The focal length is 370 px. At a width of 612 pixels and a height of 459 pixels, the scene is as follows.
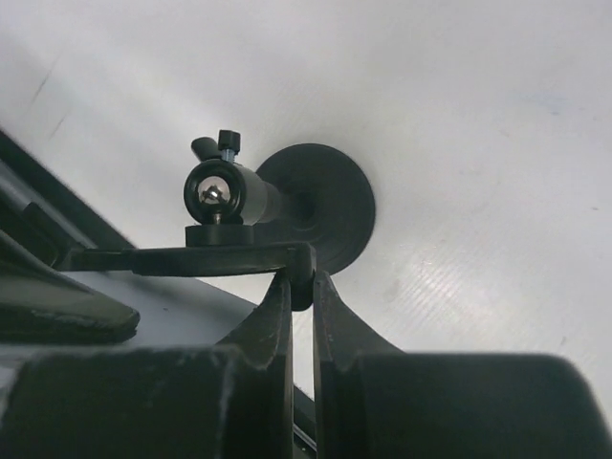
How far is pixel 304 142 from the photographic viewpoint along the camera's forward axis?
317mm

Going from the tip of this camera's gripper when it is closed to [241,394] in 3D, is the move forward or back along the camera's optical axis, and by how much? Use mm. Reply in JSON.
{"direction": "back", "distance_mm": 107}

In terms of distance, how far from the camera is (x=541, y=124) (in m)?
0.281

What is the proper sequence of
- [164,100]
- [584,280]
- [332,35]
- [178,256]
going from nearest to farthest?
1. [178,256]
2. [584,280]
3. [332,35]
4. [164,100]

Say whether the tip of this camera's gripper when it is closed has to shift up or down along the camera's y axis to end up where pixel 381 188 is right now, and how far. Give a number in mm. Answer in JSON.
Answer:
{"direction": "up", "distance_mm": 55}

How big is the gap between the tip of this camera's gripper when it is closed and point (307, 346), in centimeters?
18.7

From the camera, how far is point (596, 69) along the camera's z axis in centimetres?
27.4

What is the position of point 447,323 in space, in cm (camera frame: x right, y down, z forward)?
(11.1, 7.1, 29.6)

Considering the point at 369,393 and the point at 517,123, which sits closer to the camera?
the point at 369,393

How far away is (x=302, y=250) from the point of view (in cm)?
13.5

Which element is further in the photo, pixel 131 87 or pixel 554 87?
pixel 131 87

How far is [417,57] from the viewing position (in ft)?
0.980

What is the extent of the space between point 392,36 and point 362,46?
0.025 metres

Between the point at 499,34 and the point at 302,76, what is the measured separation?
157 millimetres

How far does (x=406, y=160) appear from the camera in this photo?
0.987ft

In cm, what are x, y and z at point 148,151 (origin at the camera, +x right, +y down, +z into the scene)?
(-14.8, -7.7, 34.6)

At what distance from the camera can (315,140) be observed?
12.42 inches

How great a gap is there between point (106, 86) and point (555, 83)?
1.273 ft

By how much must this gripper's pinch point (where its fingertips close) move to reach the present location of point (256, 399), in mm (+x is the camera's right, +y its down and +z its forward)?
(-5, 3, -102)

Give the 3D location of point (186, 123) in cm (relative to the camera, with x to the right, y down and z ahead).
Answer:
(-10.9, -10.1, 33.8)

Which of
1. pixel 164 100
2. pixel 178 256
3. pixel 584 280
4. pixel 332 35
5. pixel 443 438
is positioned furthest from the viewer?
pixel 164 100

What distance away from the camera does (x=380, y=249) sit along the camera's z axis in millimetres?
306

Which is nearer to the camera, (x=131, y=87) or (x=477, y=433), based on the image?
(x=477, y=433)

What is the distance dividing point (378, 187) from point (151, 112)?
8.67 inches

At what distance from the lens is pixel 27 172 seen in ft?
1.230

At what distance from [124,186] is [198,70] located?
0.422 feet

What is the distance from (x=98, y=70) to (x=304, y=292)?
0.350 metres
